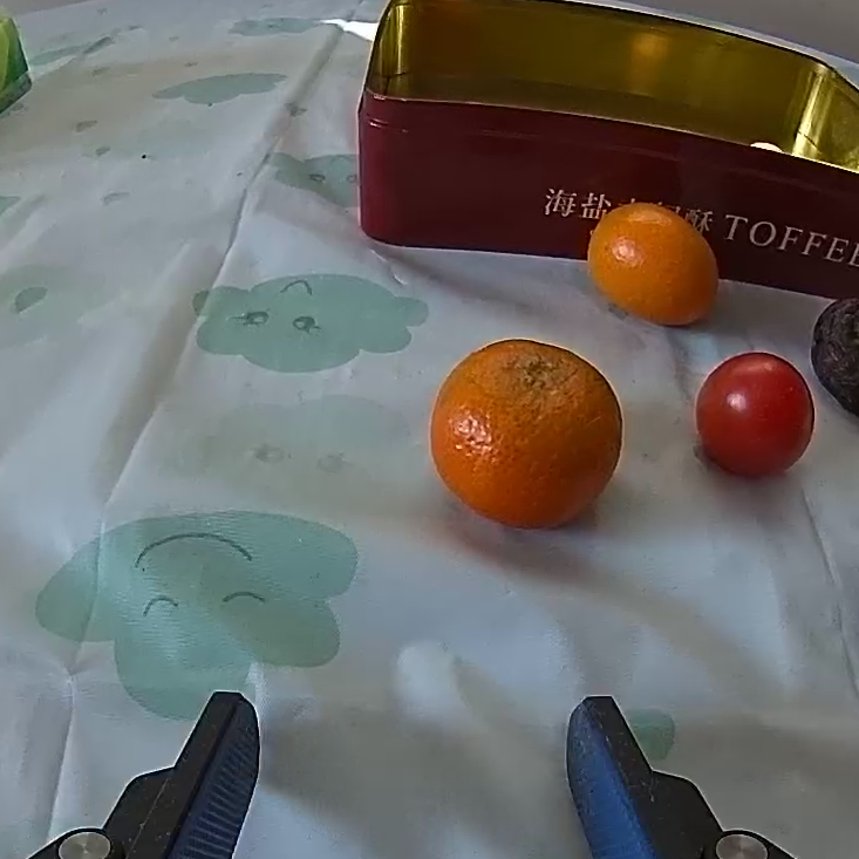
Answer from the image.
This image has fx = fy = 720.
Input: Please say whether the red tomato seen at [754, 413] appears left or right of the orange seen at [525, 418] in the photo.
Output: right
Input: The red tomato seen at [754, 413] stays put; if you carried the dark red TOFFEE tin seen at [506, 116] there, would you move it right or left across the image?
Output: right
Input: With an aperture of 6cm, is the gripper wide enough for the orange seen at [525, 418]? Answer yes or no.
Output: yes
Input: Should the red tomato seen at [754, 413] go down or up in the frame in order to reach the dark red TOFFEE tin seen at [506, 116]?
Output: up
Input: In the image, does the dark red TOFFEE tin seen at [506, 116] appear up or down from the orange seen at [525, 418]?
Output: up
